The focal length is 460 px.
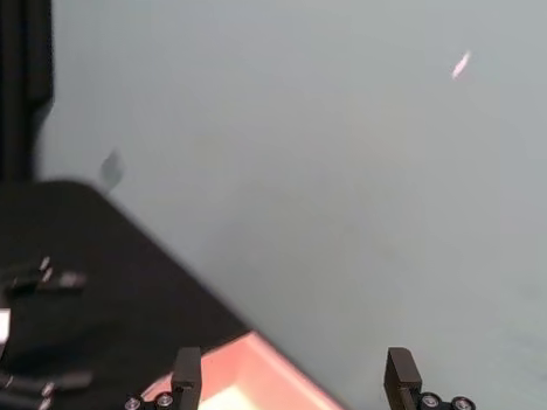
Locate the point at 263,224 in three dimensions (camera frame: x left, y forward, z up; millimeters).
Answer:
(12, 555, -24)

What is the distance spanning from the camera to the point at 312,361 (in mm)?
536

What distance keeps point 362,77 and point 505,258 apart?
20.6cm

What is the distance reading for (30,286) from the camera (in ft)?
1.086

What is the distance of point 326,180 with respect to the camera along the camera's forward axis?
1.590ft

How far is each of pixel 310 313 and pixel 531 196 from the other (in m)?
0.267

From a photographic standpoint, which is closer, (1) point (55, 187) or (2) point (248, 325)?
(2) point (248, 325)

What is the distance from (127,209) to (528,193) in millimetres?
592

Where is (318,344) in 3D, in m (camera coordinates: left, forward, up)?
(-0.052, 0.526, -0.160)

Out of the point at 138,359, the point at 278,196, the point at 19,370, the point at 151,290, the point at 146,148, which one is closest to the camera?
the point at 19,370

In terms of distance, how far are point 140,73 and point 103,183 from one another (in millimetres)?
224

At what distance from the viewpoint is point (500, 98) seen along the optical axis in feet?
1.184

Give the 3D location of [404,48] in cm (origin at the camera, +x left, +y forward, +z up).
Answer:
(-11.5, 40.6, 13.8)

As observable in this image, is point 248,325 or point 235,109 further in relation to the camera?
point 248,325

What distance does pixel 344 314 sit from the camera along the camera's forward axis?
0.495 meters

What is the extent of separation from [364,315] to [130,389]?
246 millimetres

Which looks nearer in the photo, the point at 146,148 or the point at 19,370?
the point at 19,370

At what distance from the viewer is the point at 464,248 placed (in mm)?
397

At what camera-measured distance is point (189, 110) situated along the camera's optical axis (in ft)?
2.008

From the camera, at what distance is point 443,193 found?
0.403 metres

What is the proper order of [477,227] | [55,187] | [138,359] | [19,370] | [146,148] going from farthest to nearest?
1. [55,187]
2. [146,148]
3. [138,359]
4. [19,370]
5. [477,227]

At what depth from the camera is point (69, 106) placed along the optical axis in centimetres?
83.3

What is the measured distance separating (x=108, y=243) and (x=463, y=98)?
505mm
